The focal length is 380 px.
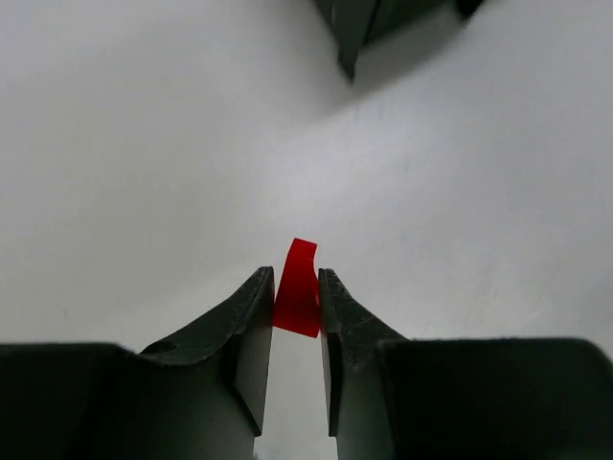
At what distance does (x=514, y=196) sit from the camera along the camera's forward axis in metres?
0.28

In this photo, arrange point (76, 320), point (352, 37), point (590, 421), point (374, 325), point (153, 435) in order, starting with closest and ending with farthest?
point (590, 421) < point (153, 435) < point (374, 325) < point (352, 37) < point (76, 320)

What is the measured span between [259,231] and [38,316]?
0.563 feet

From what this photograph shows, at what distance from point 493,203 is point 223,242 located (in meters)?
0.20

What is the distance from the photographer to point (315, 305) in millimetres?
154

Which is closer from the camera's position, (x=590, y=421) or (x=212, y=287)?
(x=590, y=421)

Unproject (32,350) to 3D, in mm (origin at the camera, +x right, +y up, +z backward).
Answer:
(-25, -11, -34)

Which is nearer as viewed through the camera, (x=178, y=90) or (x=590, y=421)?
(x=590, y=421)

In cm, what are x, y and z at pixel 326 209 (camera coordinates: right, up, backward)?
(1.2, 1.9, -27.5)

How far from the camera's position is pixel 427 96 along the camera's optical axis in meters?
0.28

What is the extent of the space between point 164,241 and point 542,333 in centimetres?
28.8

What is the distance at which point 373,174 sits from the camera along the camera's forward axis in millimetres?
276

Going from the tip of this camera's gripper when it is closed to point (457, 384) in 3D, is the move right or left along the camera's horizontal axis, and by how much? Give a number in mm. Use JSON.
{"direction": "right", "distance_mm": 18}

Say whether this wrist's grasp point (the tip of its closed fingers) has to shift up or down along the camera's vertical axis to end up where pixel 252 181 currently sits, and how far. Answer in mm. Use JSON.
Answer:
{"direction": "up", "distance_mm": 55}

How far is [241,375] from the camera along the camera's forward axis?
9.0 centimetres

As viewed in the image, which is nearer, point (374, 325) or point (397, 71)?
point (374, 325)

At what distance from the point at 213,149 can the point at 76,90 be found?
0.11 m

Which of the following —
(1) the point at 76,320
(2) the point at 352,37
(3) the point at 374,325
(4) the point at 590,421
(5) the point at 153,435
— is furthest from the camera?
(1) the point at 76,320

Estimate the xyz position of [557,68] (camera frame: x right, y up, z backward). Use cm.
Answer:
(18.8, 12.6, -28.0)

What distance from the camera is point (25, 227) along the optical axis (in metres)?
0.27

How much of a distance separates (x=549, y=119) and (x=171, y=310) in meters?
0.32

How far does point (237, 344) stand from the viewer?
8.5cm

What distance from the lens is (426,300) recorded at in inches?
10.88

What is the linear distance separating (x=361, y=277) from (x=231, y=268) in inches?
3.75

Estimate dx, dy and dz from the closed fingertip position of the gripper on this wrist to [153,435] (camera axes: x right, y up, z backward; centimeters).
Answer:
(-1.5, -1.1, 9.9)

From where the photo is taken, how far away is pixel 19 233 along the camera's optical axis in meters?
0.27

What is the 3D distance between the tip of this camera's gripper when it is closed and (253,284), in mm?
29
